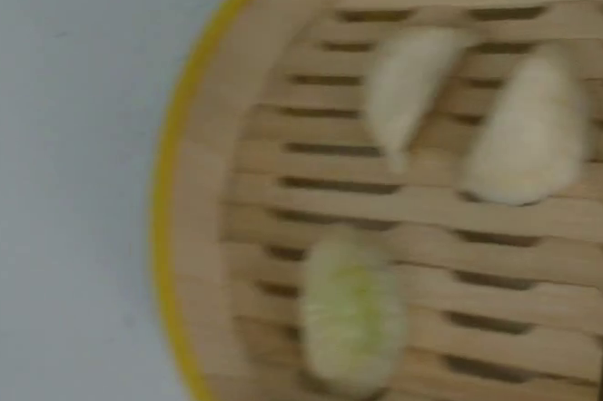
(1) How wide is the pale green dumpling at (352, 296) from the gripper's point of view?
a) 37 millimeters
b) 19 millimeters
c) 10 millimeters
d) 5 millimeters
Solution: a) 37 millimeters
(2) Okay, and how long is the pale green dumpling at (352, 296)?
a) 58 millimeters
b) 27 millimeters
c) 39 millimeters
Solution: a) 58 millimeters
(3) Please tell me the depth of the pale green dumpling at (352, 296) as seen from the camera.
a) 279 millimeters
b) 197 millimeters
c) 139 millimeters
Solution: a) 279 millimeters
